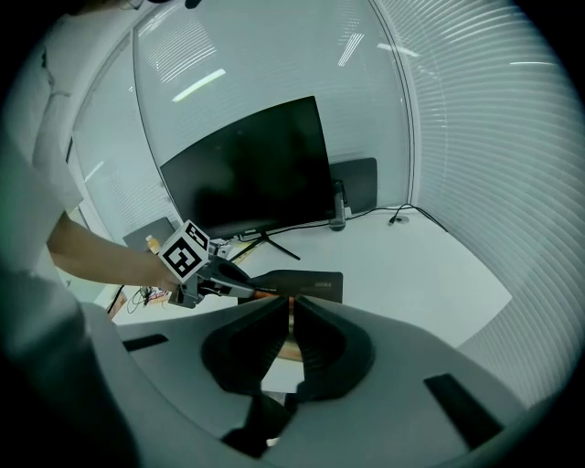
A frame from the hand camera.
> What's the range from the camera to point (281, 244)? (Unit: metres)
0.561 m
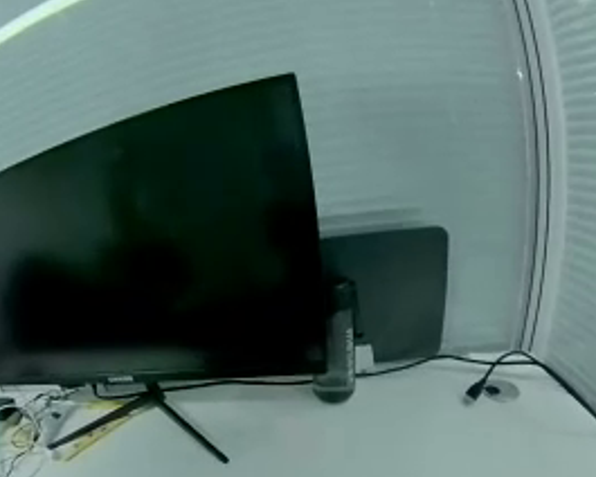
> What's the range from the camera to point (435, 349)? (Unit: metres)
0.611 m
